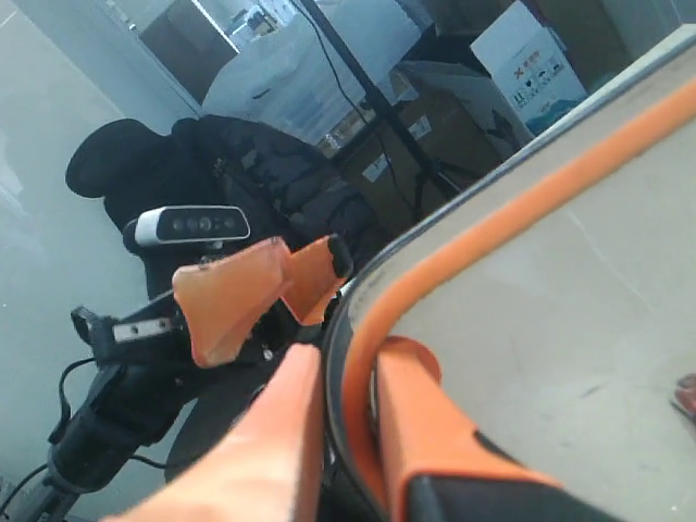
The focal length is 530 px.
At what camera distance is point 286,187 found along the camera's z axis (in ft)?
3.818

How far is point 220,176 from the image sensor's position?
123.7 cm

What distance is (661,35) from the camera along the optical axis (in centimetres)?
162.4

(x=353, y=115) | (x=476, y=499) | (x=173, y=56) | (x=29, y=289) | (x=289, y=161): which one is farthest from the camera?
(x=173, y=56)

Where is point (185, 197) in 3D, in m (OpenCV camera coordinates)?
(-0.391, -0.099, 1.303)

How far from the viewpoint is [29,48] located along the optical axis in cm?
133.0

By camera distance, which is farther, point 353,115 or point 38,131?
point 353,115

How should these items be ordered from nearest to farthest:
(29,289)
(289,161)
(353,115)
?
1. (289,161)
2. (29,289)
3. (353,115)

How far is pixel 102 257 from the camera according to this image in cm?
148.7

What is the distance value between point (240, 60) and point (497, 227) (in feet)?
6.906

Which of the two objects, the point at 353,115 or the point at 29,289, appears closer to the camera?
the point at 29,289

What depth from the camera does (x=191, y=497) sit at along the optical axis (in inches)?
2.55

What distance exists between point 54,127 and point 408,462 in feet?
5.061

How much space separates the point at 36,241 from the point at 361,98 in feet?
3.290

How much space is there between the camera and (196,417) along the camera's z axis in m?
1.347

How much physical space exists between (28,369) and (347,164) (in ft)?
3.912

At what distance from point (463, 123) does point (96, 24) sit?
135.7 centimetres

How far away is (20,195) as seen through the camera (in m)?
1.394

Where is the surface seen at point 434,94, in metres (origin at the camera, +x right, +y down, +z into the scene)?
(0.329, -0.542, 2.020)

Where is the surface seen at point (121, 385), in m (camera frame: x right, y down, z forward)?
(-0.156, 0.102, 0.373)

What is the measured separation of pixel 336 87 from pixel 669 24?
3.422 feet

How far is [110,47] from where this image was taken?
6.126ft
